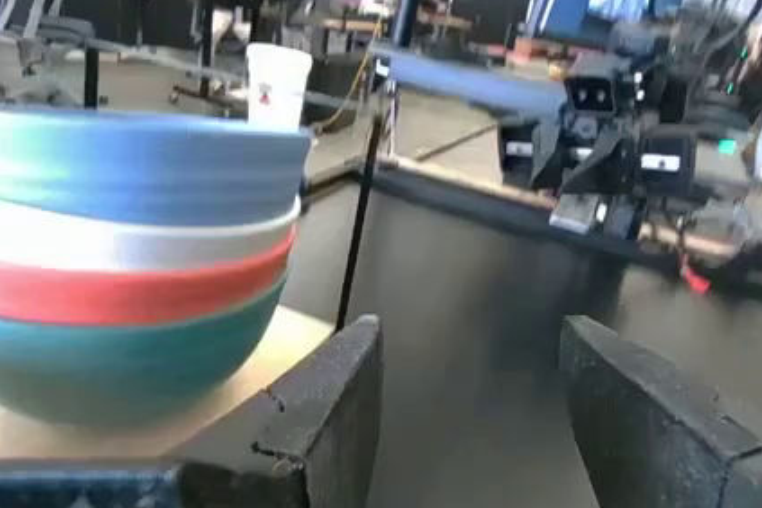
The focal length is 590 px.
what correction lines the end effector up with the teal bowl at (74, 375)? horizontal and vertical
Give it in cm. A rough figure will do.
Left by 13cm, down by 6cm.

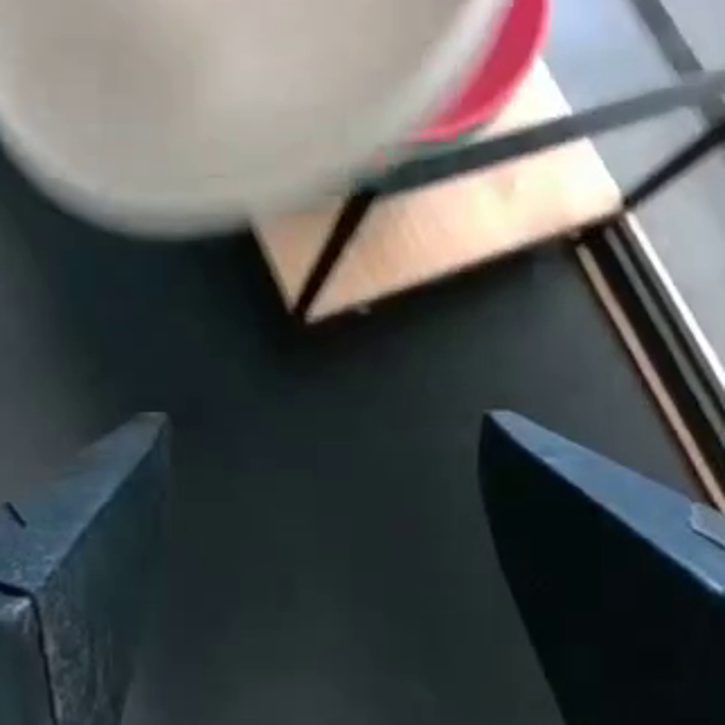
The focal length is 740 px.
what correction lines the end effector up with the white bowl at (210, 59)? horizontal and vertical
Give it in cm. A rough figure will do.
Left by 3cm, up by 5cm.

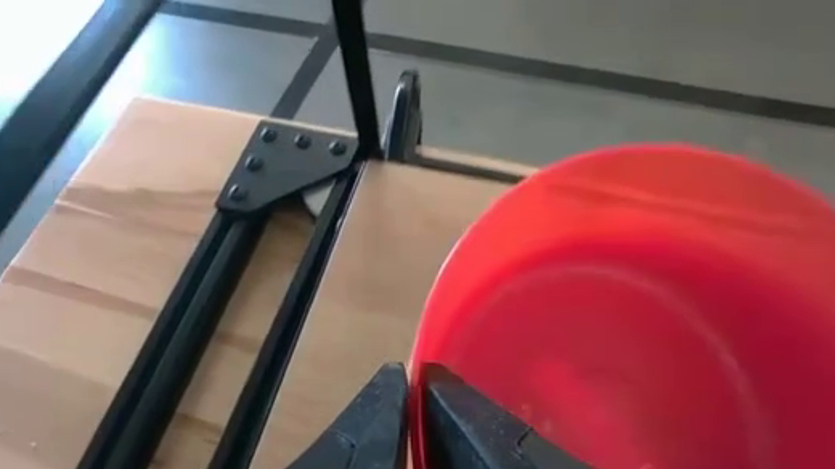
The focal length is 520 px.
what correction lines the end effector up with the red bowl at (652, 310)? horizontal and vertical
Give it in cm. A rough figure will do.
Right by 7cm, up by 0cm.

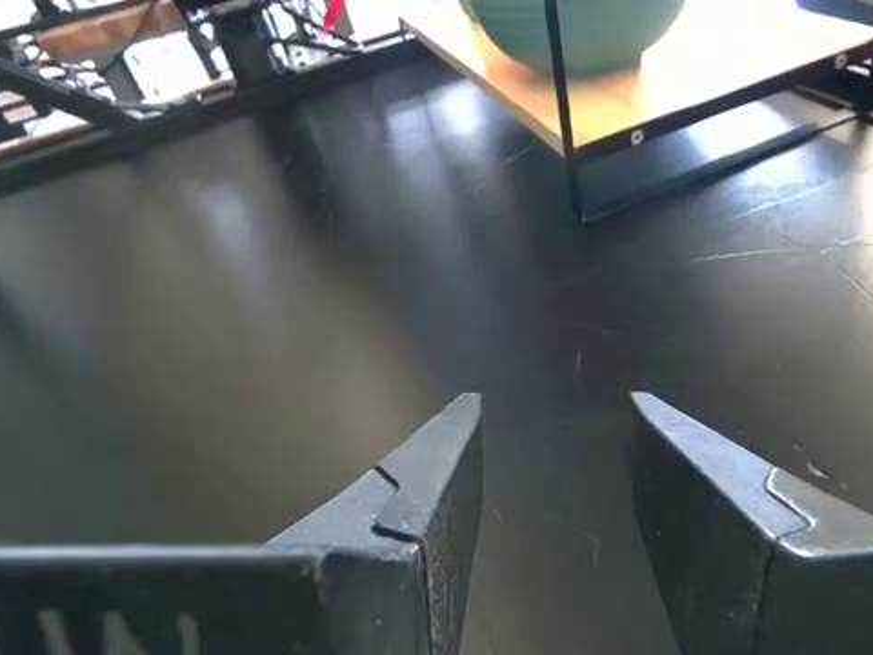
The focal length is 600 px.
what correction lines the end effector up with the teal bowl at (613, 28)? horizontal and vertical
Give it in cm. A rough figure will do.
Right by 4cm, up by 10cm.

